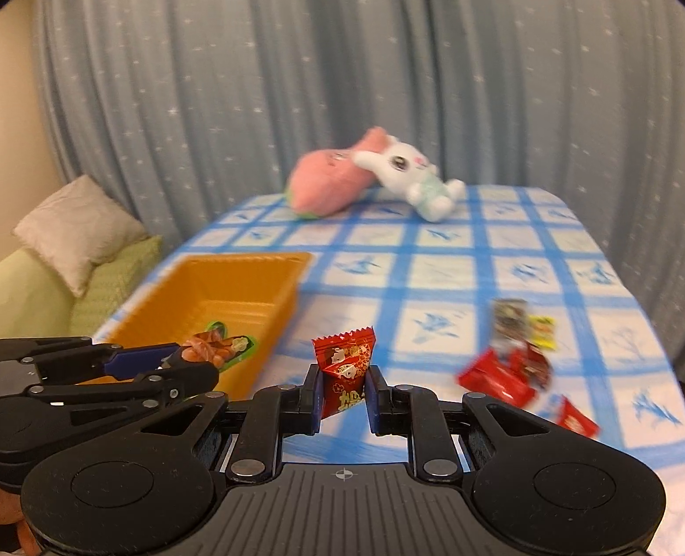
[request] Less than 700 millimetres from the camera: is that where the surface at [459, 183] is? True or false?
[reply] true
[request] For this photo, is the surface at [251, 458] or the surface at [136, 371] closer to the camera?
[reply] the surface at [251, 458]
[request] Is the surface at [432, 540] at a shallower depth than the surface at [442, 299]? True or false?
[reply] true
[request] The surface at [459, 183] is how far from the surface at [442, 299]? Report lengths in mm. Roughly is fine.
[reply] 285 millimetres
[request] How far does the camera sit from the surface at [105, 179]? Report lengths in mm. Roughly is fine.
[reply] 1082 millimetres
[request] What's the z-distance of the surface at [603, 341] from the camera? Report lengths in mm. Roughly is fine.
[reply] 275 millimetres
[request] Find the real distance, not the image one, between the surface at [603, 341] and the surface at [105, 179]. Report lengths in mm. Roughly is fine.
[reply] 1605 millimetres
